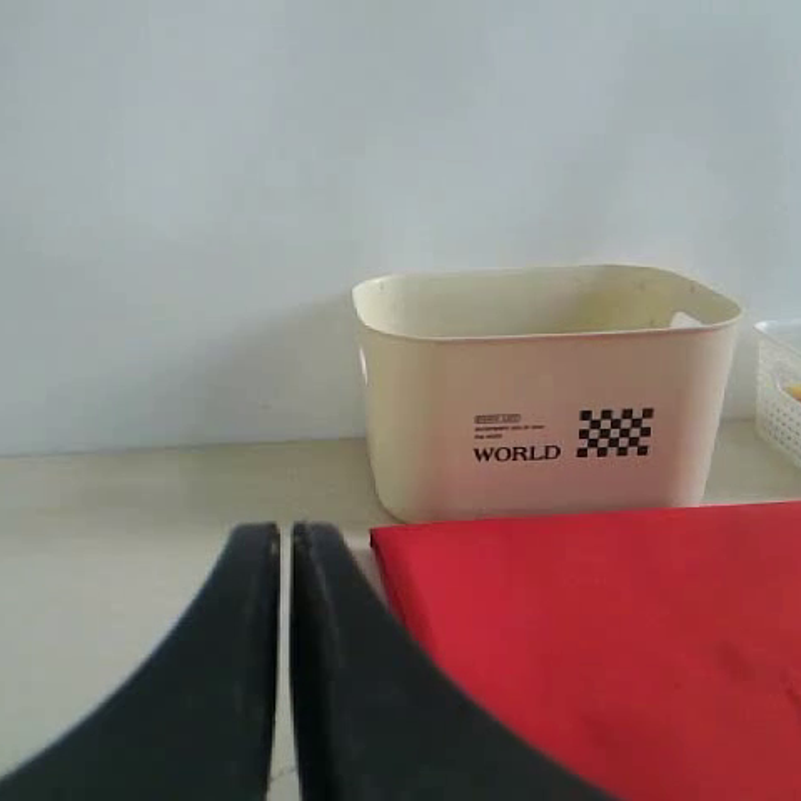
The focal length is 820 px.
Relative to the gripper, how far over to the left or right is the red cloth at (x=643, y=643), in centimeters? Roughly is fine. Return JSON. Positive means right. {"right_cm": 18}
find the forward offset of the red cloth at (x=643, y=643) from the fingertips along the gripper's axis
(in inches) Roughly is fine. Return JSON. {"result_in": 10}
